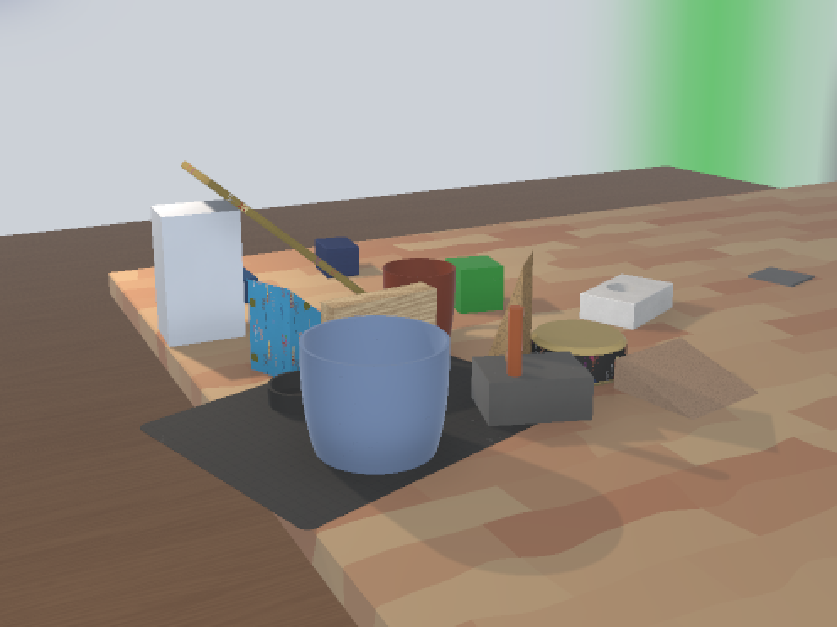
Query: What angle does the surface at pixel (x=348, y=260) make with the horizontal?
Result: approximately 90 degrees
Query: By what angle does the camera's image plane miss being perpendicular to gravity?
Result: approximately 72 degrees
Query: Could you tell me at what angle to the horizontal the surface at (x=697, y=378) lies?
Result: approximately 19 degrees
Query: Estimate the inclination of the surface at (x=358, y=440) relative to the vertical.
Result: approximately 8 degrees
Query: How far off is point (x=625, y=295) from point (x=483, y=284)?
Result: approximately 147 mm
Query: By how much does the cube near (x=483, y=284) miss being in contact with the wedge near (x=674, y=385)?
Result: approximately 218 mm
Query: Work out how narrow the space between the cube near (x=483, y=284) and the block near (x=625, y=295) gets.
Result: approximately 82 mm
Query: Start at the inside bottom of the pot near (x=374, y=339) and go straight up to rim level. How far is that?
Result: approximately 82 mm
